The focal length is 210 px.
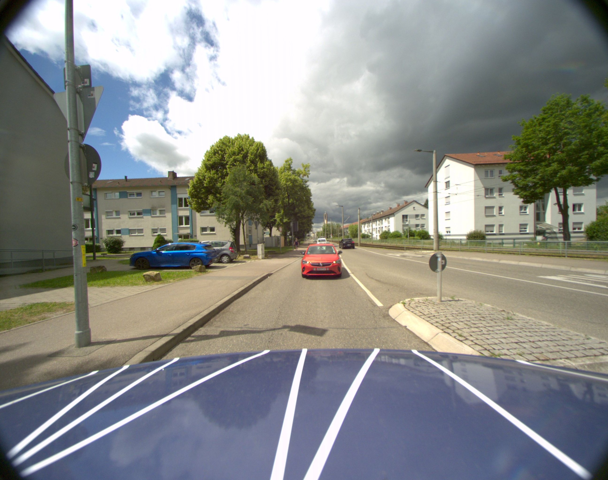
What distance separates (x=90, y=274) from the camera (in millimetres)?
9427

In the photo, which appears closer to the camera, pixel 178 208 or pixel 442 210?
pixel 178 208

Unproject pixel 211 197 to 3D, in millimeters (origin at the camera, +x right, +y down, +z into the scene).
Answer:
(-9410, -4533, 21424)

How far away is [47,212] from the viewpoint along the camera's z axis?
1248 centimetres

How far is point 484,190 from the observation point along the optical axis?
31295 millimetres

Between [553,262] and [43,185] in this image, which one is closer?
[553,262]

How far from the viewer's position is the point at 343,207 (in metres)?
52.8

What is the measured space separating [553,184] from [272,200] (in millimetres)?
26225

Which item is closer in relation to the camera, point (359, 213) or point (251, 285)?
point (251, 285)

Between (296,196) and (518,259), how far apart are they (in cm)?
3169

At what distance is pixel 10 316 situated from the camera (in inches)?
186

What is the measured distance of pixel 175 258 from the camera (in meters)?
11.1

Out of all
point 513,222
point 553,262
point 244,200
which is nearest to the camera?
point 553,262

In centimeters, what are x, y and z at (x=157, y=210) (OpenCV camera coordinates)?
(-2085, -457, 3023)

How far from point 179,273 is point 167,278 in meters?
1.38

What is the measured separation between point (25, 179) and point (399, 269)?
66.9 feet

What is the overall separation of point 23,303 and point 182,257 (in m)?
5.65

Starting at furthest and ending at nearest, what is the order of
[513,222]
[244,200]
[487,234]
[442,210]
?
[442,210] > [513,222] > [487,234] > [244,200]

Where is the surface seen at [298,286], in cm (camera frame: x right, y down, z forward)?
(-24, 167, 811)

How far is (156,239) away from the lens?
27.2 meters

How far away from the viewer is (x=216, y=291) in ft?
22.8

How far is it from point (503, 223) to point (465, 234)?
15.6 ft

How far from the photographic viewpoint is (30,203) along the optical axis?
38.1ft
